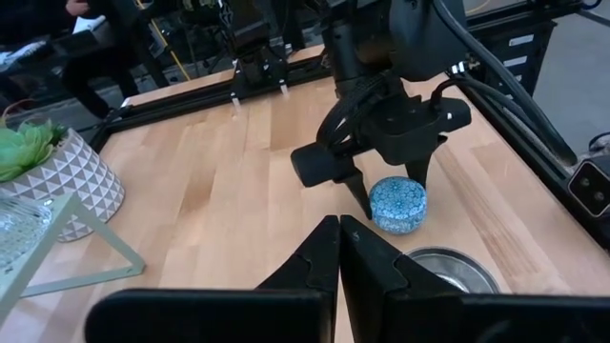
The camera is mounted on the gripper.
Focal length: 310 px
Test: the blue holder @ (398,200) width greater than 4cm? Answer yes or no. yes
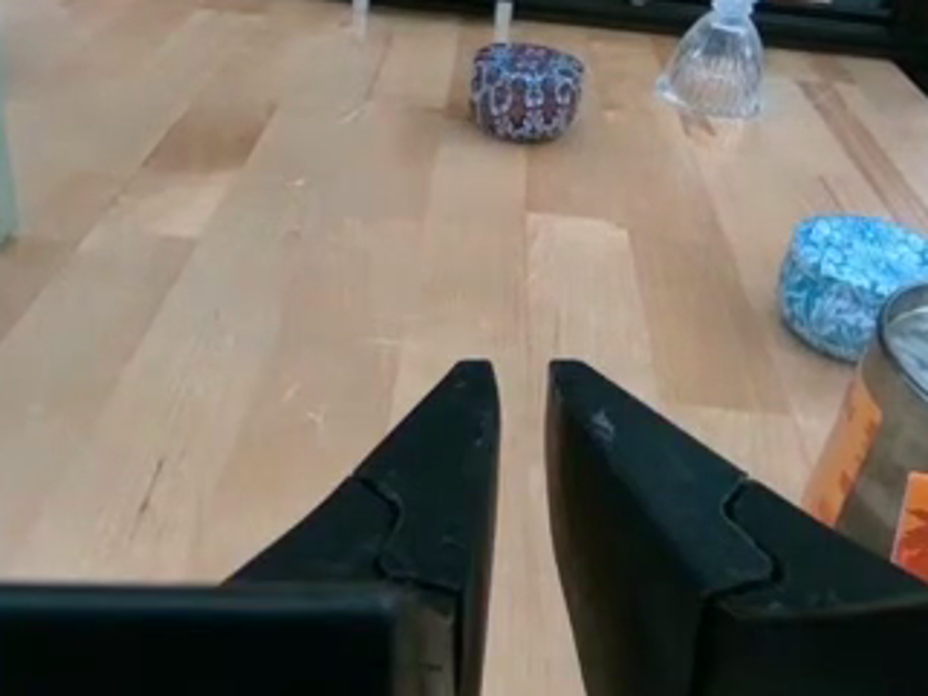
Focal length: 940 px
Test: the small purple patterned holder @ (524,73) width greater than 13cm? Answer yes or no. no
